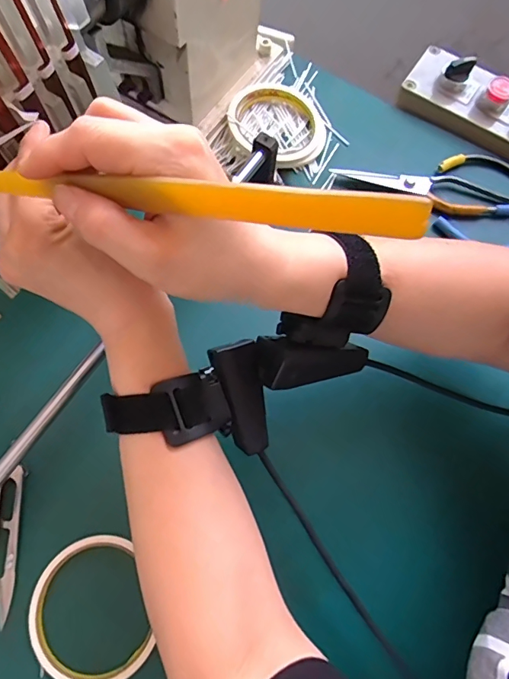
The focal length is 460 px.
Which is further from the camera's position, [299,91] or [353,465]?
[299,91]

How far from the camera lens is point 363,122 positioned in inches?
18.39

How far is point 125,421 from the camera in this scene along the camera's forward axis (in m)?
0.255

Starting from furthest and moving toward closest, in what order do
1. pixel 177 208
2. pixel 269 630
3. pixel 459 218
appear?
pixel 459 218 → pixel 269 630 → pixel 177 208

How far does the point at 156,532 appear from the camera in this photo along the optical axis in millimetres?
246

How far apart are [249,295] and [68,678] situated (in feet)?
0.913

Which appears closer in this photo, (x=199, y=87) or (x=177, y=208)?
(x=177, y=208)

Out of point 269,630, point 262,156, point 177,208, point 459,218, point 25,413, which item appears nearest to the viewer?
point 177,208

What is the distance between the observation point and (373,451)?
1.339 feet

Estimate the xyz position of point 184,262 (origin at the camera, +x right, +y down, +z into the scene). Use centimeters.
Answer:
(-3.0, -3.3, 19.4)

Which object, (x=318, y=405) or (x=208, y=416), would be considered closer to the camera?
(x=208, y=416)

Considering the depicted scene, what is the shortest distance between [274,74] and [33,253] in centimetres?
37.0

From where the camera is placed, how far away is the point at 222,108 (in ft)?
1.431

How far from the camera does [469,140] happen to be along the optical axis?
47.8 centimetres

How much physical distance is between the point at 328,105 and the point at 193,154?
353mm

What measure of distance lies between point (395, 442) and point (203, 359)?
0.639 ft

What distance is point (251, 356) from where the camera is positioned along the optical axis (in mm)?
290

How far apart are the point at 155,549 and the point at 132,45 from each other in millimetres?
385

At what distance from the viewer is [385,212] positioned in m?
0.147

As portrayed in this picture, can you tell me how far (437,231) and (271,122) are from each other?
7.62 inches

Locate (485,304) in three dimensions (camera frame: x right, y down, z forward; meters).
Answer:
(0.141, -0.022, 0.287)

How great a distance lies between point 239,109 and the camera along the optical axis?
1.436 feet

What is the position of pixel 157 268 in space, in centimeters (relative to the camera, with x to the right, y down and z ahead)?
(-4.1, -3.0, 19.3)
